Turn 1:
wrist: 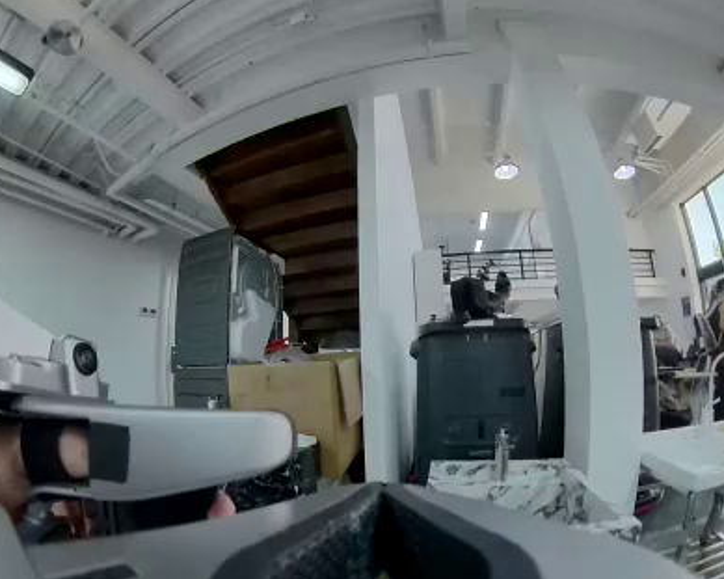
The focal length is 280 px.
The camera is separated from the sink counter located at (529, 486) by 0.6 m.
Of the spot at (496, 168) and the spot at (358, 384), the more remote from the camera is the spot at (496, 168).
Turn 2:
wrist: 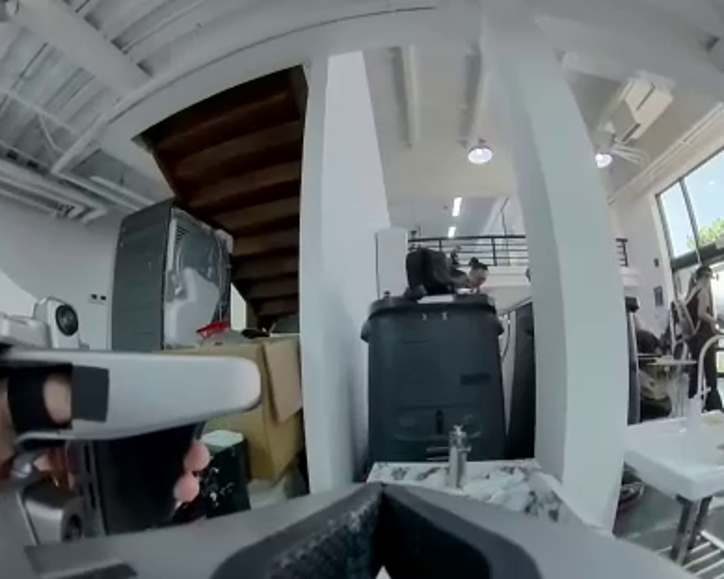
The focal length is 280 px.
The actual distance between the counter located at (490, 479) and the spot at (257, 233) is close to 2.5 m.
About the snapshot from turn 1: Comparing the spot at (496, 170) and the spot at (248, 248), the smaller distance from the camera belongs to the spot at (248, 248).
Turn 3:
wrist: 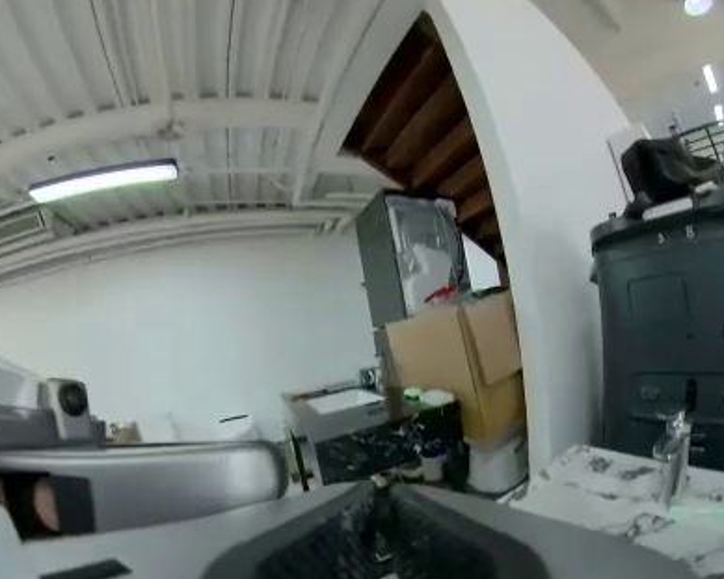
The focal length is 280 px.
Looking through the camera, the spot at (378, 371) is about 1.3 m away.
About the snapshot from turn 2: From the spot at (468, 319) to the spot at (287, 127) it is 1.7 m.
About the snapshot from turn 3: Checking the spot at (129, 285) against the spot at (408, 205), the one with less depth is the spot at (408, 205).
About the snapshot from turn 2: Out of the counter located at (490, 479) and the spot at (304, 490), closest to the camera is the counter located at (490, 479).
